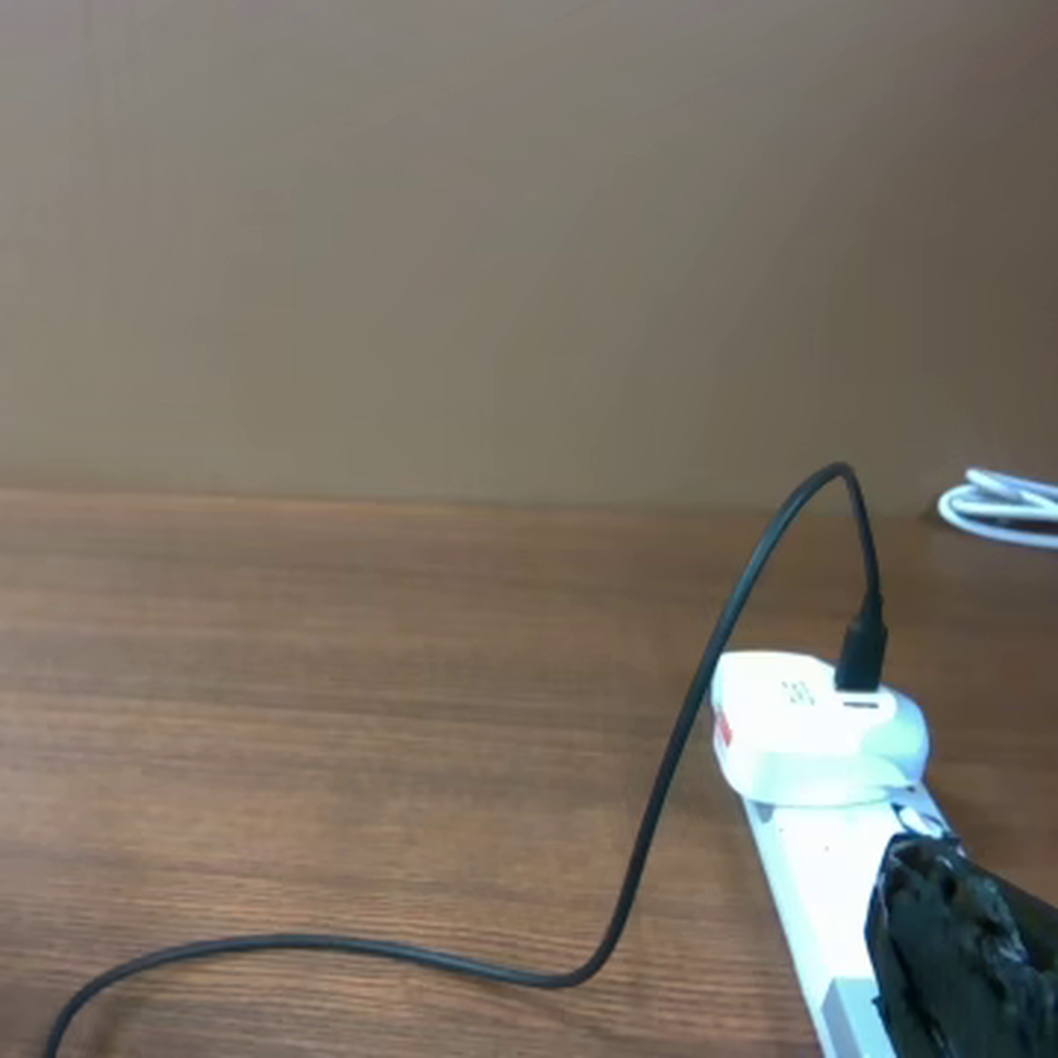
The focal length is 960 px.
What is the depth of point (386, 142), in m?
0.55
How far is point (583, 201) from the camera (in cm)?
55.9
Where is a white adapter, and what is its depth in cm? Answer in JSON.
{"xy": [818, 745], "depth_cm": 33.0}
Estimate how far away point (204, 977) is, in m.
0.30
